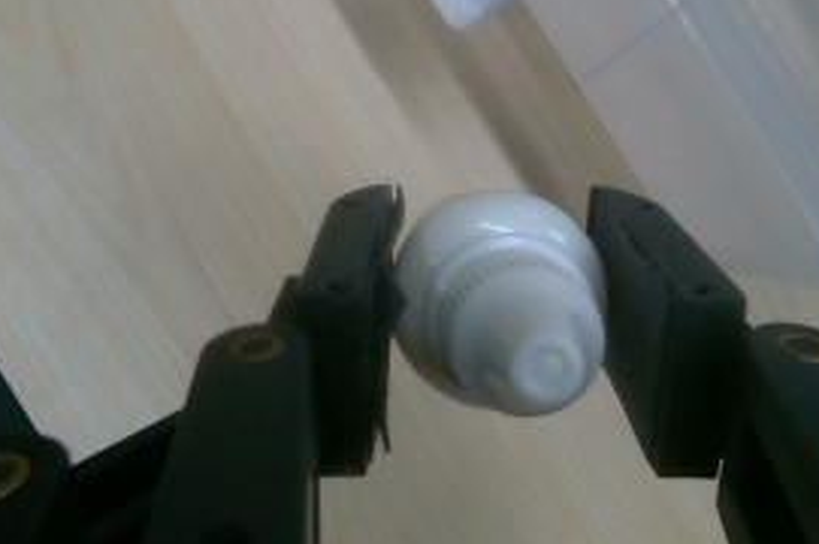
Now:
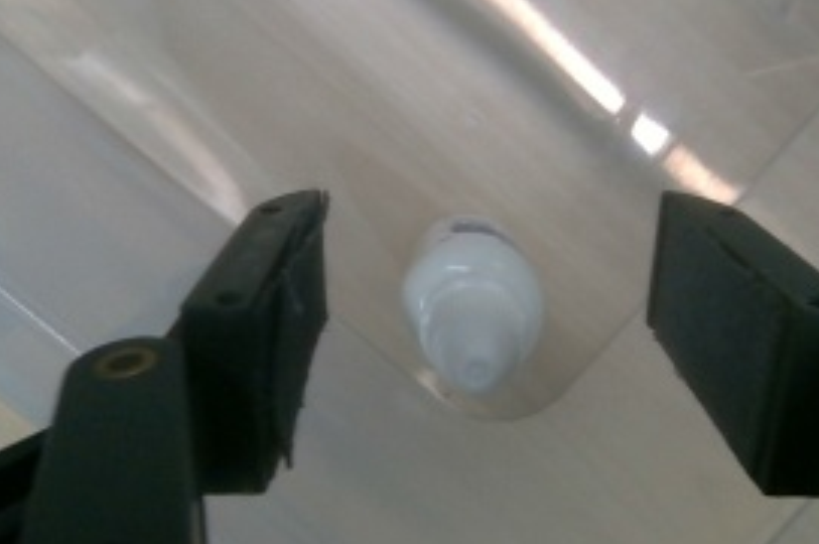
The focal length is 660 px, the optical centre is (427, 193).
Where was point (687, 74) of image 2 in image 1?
out of view
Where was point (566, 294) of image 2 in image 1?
hidden
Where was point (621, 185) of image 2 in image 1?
out of view
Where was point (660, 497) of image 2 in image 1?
out of view
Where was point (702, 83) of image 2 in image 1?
out of view
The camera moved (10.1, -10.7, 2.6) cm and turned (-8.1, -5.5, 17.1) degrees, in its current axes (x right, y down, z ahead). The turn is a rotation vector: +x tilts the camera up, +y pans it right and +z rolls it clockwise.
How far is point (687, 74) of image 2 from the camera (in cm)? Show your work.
Match in image 1: out of view, so can't triangulate
Depth ≈ 18.3 cm
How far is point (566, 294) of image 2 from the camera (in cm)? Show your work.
Match in image 1: hidden, so can't triangulate
Depth ≈ 19.0 cm
